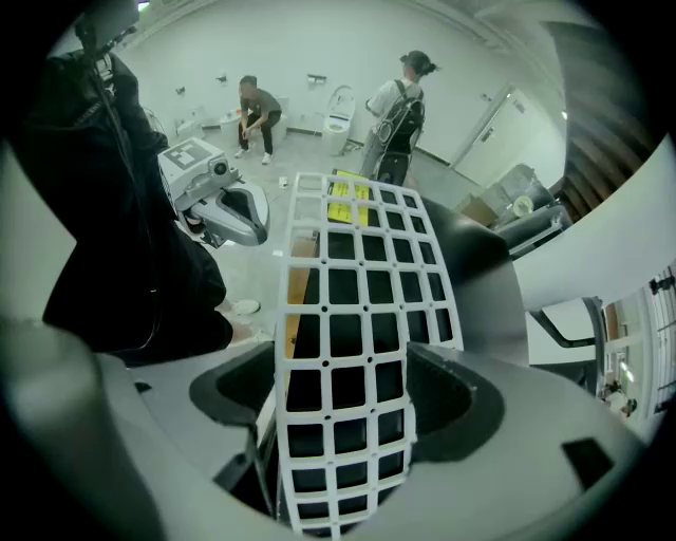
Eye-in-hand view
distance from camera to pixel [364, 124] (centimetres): 201
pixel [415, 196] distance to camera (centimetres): 20
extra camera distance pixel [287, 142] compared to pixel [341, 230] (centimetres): 186
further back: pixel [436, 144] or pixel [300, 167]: pixel [436, 144]
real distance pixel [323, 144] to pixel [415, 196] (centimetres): 236
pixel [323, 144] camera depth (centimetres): 191
